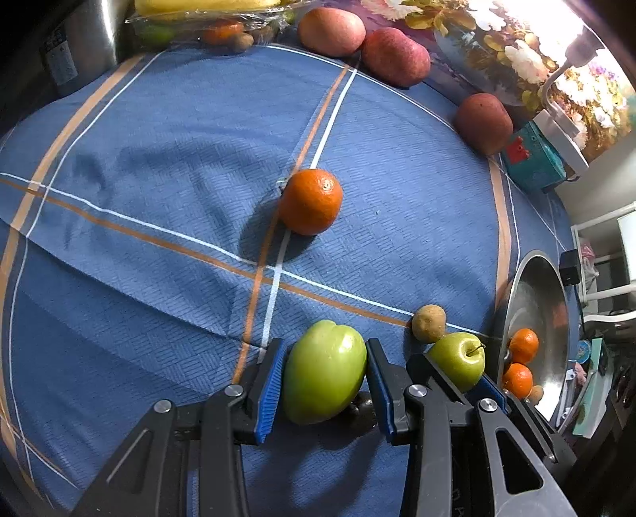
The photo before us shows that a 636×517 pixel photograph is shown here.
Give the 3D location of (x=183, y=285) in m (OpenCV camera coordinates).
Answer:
(-0.073, 0.003, 0.114)

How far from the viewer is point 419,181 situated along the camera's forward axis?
176 mm

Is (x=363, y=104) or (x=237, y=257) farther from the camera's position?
(x=363, y=104)

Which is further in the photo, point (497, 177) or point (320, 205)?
point (497, 177)

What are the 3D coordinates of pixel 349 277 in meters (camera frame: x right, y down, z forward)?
(0.016, -0.001, 0.144)

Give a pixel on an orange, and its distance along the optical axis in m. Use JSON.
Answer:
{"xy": [311, 201], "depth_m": 0.113}

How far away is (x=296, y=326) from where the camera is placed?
0.13m

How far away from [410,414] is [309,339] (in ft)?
0.18

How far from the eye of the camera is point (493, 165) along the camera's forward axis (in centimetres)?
23.1

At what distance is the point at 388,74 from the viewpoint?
0.18 meters

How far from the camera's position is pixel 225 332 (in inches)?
4.61

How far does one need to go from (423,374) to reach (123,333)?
6.63 inches

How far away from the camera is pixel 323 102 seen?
163mm

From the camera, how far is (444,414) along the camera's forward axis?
63 mm

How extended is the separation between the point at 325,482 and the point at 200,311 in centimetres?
13.2

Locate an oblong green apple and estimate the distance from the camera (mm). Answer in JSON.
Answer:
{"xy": [323, 377], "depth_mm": 96}

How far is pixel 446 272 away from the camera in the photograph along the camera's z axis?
6.59 inches

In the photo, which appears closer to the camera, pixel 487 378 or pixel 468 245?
pixel 487 378

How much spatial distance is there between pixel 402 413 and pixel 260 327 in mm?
82
